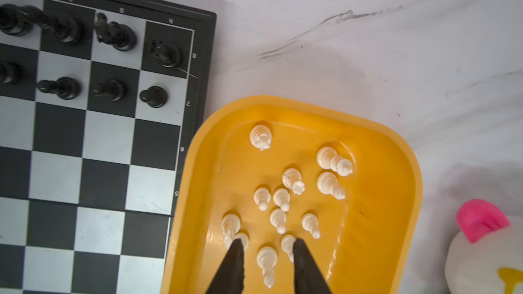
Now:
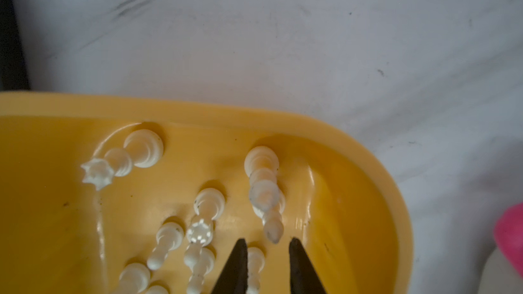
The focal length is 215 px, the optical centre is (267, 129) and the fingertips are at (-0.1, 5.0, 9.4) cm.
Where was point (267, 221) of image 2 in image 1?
[336, 187]
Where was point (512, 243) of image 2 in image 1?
[466, 222]
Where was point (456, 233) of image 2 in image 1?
[434, 223]
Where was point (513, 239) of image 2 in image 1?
[466, 220]
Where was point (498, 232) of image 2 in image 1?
[458, 216]
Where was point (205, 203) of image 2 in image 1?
[293, 175]
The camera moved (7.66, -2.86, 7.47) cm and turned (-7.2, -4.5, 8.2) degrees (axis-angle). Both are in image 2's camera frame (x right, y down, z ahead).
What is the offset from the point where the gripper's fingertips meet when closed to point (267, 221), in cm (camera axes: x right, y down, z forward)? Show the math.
Match in image 1: (336, 187)
Lens distortion: small
Without the rotation = (336, 187) rotated by (7.2, 4.5, -8.2) degrees = (359, 149)
Disparity in x = 359 - 267 = 92 px
Pixels from centre = 359 - 267 = 92 px
Depth = (focal length × move right - pixels from centre × move ahead) / disparity = (215 × 7.66 - 92 × 7.47) / 92 = (1646.9 - 687.24) / 92 = 959.66 / 92 = 10.4 cm
Right of the camera ≈ 0.0 cm
Down from the camera ≈ 4.2 cm
Offset = (right, down, depth) - fingertips = (0.0, 4.2, 10.4) - (-0.1, 5.0, 9.4) = (0.1, -0.8, 1.0) cm
Is that point where the fingertips would close? maybe
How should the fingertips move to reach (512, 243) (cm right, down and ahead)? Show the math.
Match in image 1: (466, 222)
Lens distortion: small
Without the rotation = (466, 222) rotated by (7.2, 4.5, -8.2) degrees = (501, 166)
Disparity in y = 166 - 243 = -77 px
Pixels from centre = 166 - 129 = 37 px
Depth = (focal length × move down - pixels from centre × move ahead) / disparity = (215 × (-2.86) - 37 × 7.47) / (-77) = (-614.9 - 276.39) / (-77) = -891.29 / (-77) = 11.6 cm
Right of the camera ≈ 13.3 cm
Down from the camera ≈ 5.8 cm
Offset = (right, down, depth) - fingertips = (13.3, 5.8, 11.6) - (-0.1, 5.0, 9.4) = (13.4, 0.8, 2.2) cm
Is that point where the fingertips would close? no
